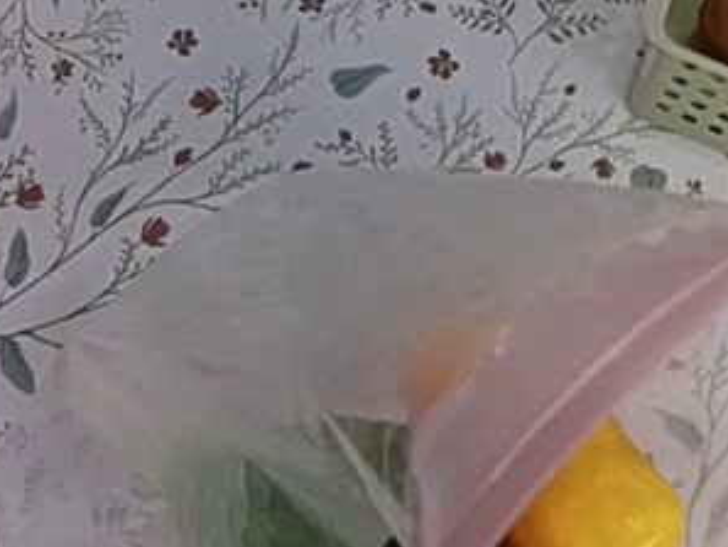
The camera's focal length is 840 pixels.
(1) distance camera the point at 55,123
In millimeters, please.
Solution: I'd estimate 427 mm.
(2) What's the depth to the point at 150,217? In millimeters, please.
Solution: 411 mm, roughly.
(3) Please report the distance between the lens and the point at 182,540. In millimeters, please.
Solution: It's roughly 344 mm from the lens.
(4) How much distance separates the camera from the point at 724,170? In millimeters, please.
Solution: It's 407 mm away.
